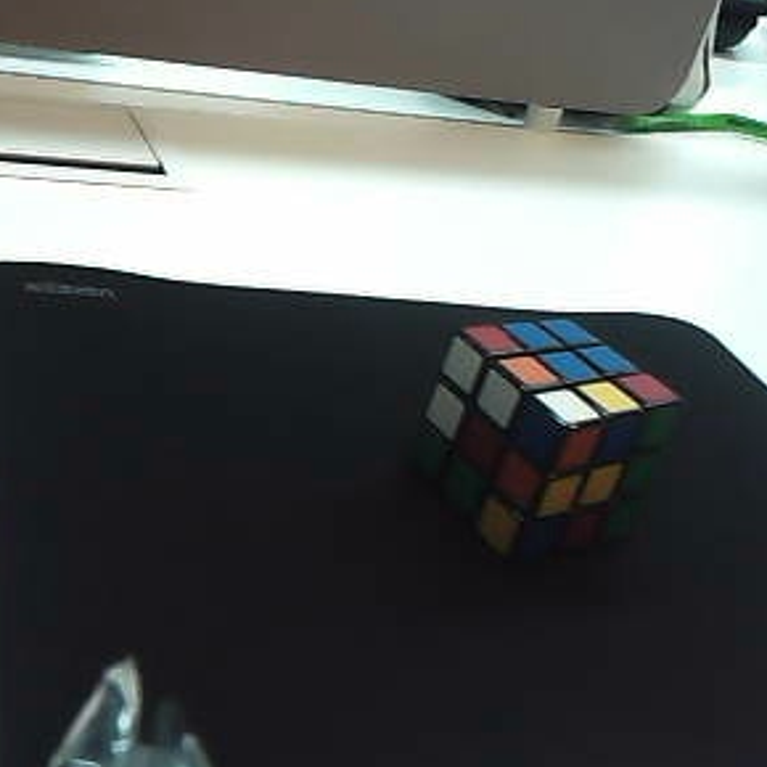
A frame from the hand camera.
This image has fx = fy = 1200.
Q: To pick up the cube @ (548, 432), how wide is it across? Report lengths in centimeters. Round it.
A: around 8 centimeters
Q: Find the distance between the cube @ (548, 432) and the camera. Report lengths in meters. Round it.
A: around 0.38 meters
